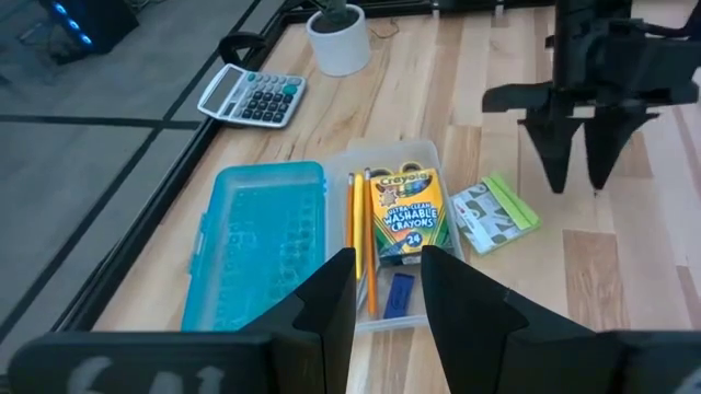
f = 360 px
Which way must you shift to be aligned with the yellow-and-green crayon packet near 410,208: left or right? Format: JSON

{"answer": "right"}

What's the distance from my viewpoint to the yellow-and-green crayon packet near 410,208 in centimeters? Format: JSON

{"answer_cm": 37.1}

